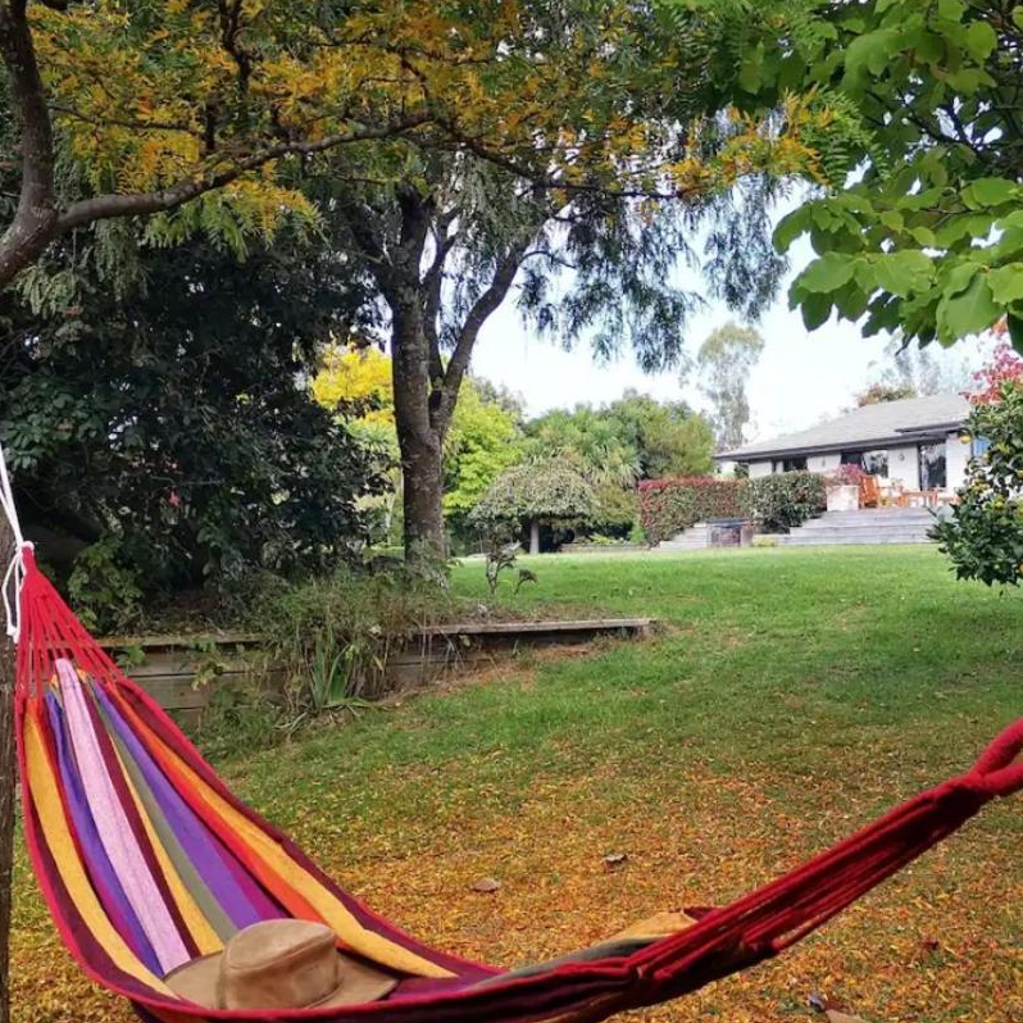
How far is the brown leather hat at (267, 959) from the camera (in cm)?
144.7
